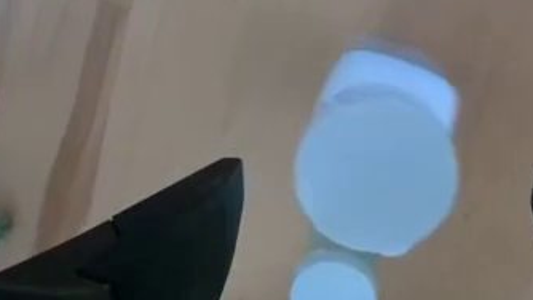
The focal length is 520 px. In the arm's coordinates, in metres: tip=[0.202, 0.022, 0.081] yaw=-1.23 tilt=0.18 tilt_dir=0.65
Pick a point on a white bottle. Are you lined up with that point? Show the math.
White bottle: at (375, 155)
Going straight down, the gripper lands at: (389, 173)
Error right in the image: about -0.004 m
Error up in the image: about 0.004 m
Image right, in the arm's axes = (cos(yaw), sin(yaw)) = (cos(-1.23), sin(-1.23)) = (0.334, -0.942)
Image up, in the arm's axes = (-sin(yaw), cos(yaw)) = (0.942, 0.334)
Move = error right * image right + error up * image up = -0.004 * (0.334, -0.942) + 0.004 * (0.942, 0.334) = (0.002, 0.005) m
Goal = tip + move = (0.202, 0.022) + (0.002, 0.005) = (0.204, 0.027) m
Distance to move = sqrt(0.002^2 + 0.005^2) = 0.005 m
Lined up (within 0.02 m)? 0.005 < 0.02, so yes
